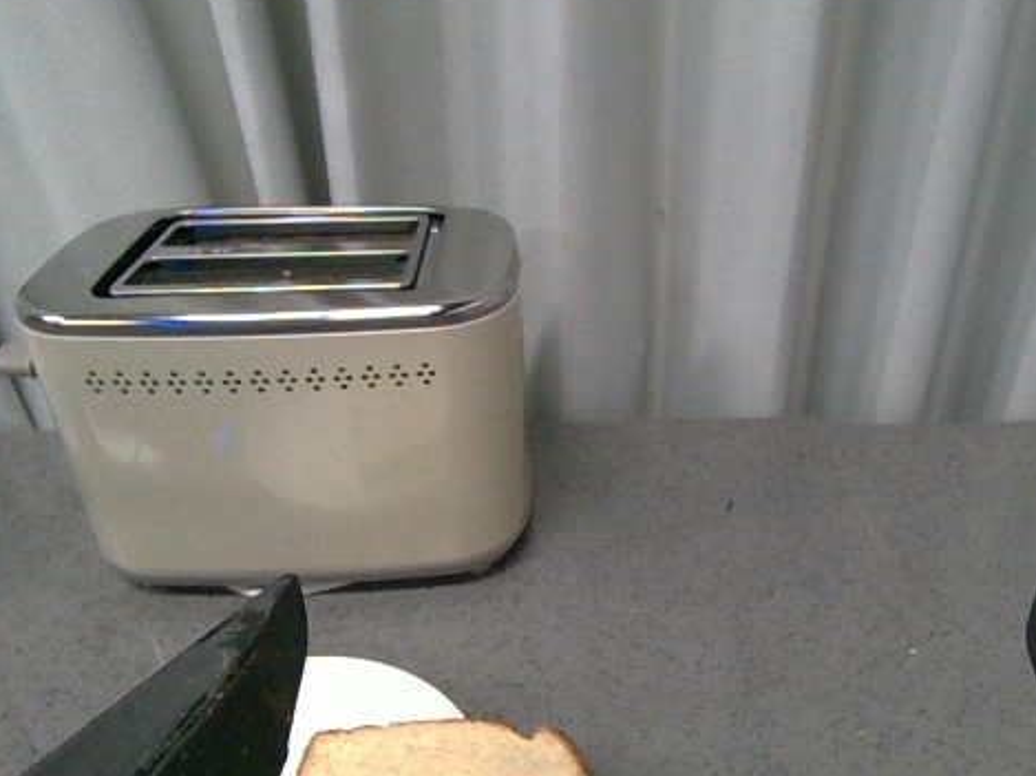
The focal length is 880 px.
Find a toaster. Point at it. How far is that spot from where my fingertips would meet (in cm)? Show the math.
Where the fingertips would meet: pixel (647, 600), depth ~ 10.0 cm
Toaster: pixel (283, 385), depth ~ 43.0 cm
Ahead = object depth - fingertip depth = 43.0 - 10.0 = 33.0 cm
Right of the fingertips ~ -15.2 cm
Down from the fingertips ~ -3.1 cm
Straight-line distance = sqrt(ahead**2 + right**2 + down**2) = sqrt(33.0**2 + (-15.2)**2 + (-3.1)**2) = 36.5 cm
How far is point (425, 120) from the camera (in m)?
0.616
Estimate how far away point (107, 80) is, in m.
0.532
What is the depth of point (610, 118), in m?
0.588
